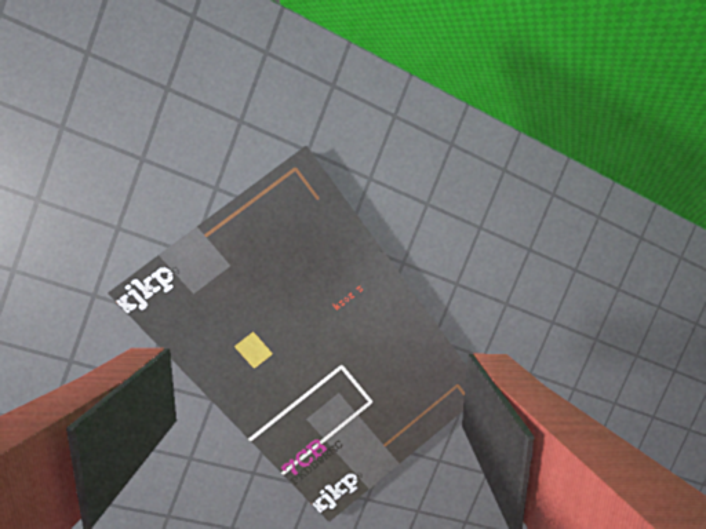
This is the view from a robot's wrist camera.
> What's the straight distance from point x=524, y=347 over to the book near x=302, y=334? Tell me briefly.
Around 0.160 m, point to point.
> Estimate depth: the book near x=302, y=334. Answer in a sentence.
It's roughly 0.212 m from the lens.
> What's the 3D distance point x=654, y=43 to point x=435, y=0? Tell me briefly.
Approximately 0.342 m.
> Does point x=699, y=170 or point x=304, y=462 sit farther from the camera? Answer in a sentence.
My answer is point x=699, y=170.
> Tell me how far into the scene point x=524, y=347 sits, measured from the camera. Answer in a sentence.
The depth is 0.251 m.
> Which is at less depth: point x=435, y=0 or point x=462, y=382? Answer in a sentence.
Point x=462, y=382 is the nearer one.
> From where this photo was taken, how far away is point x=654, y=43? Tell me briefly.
Approximately 0.519 m.
